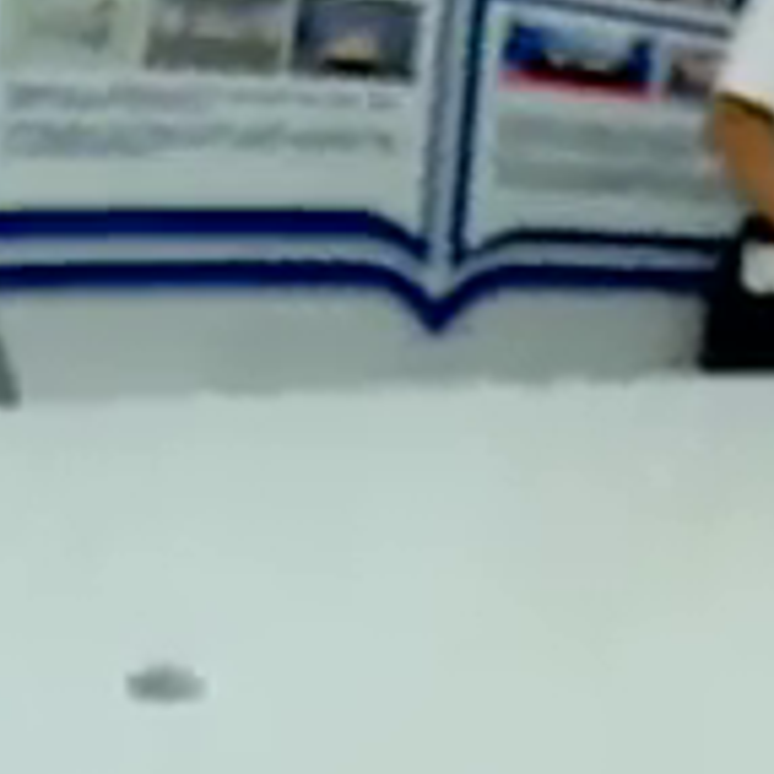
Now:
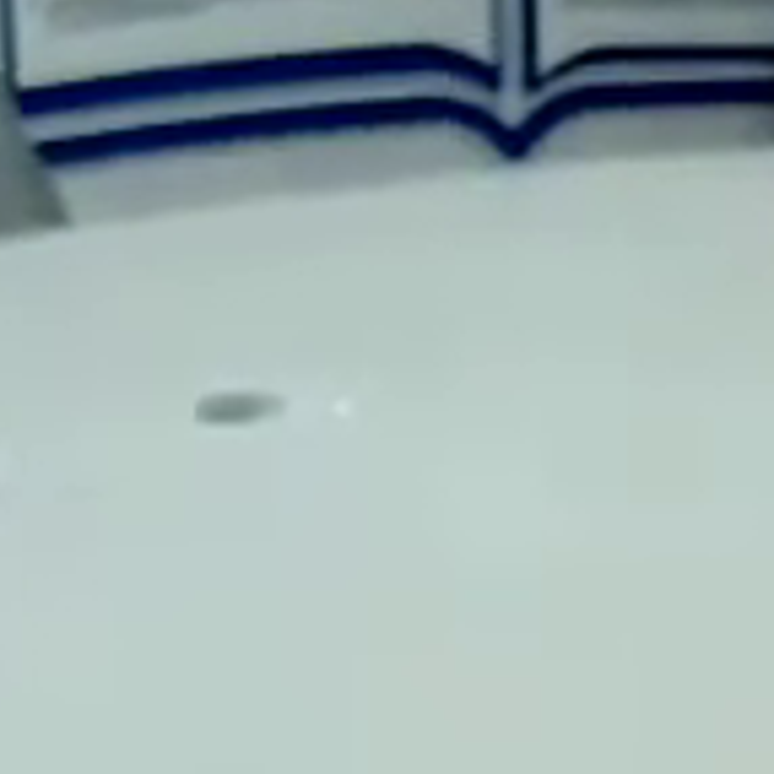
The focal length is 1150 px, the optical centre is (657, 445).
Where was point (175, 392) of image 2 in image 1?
[125, 642]
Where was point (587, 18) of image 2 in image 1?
[517, 198]
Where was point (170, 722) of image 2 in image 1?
out of view
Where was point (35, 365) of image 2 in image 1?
out of view
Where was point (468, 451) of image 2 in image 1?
[358, 752]
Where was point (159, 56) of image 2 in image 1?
[106, 196]
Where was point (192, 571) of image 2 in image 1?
out of view
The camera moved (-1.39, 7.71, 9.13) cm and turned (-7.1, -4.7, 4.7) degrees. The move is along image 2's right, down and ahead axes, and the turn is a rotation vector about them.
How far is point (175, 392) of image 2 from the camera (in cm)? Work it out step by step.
Match in image 1: (125, 642)
Lens distortion: too large to triangulate
Depth ~ 45.7 cm
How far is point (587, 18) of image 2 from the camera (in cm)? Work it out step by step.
Match in image 1: (517, 198)
Lens distortion: too large to triangulate
Depth ~ 228.1 cm
